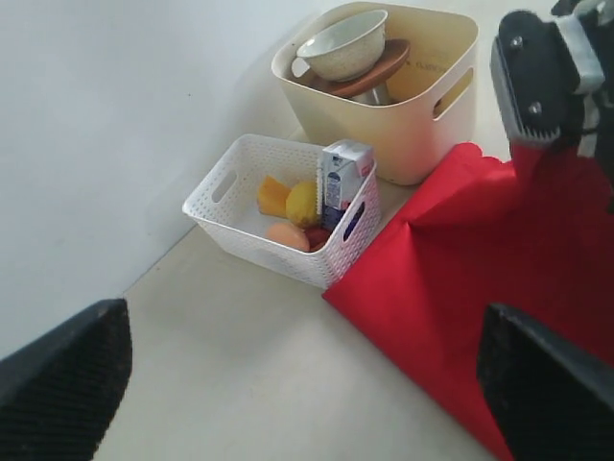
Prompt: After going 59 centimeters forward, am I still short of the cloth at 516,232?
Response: No.

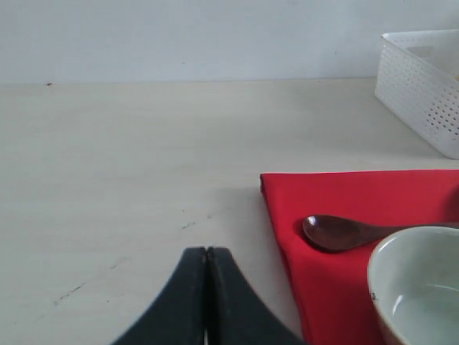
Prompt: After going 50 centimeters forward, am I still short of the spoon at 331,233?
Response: No.

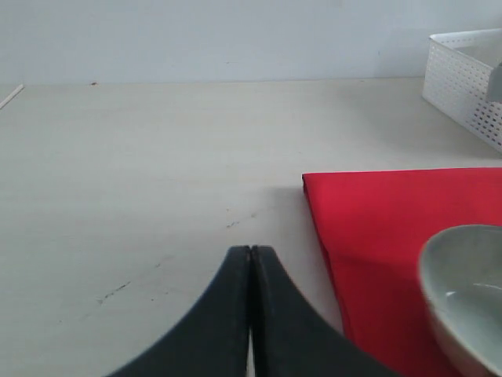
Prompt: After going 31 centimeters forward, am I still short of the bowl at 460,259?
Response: No.

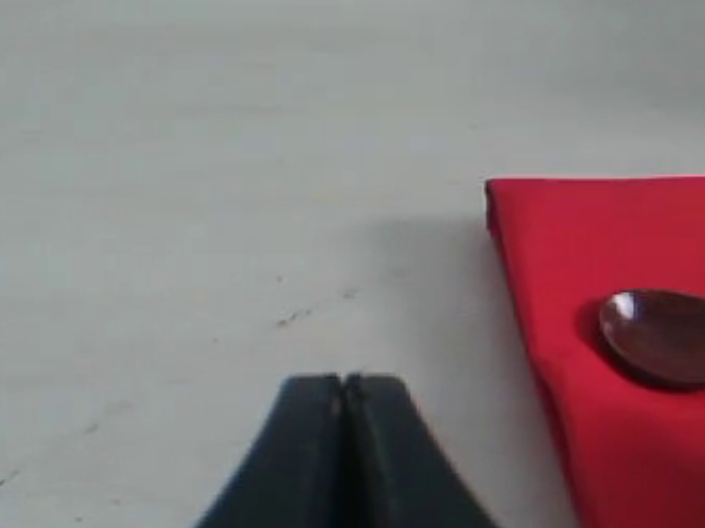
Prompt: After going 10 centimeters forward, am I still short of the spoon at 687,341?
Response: Yes.

